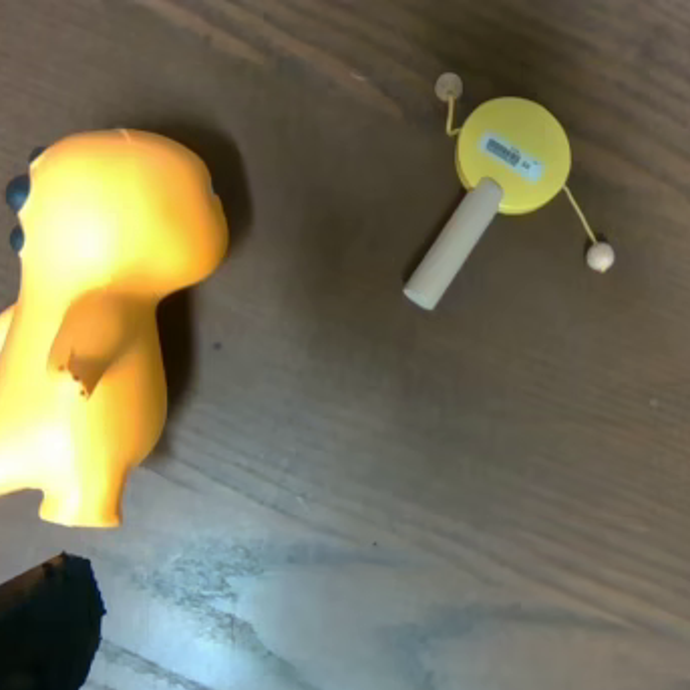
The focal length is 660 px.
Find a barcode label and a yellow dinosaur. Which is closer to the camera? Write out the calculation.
Barcode label: at (497, 147), depth ≈ 27.6 cm
Yellow dinosaur: at (121, 232), depth ≈ 21.4 cm
Depths: 21.4 < 27.6
Closer to the camera: yellow dinosaur
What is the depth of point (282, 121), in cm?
27.9
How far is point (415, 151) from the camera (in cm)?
28.4
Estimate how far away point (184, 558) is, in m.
0.270
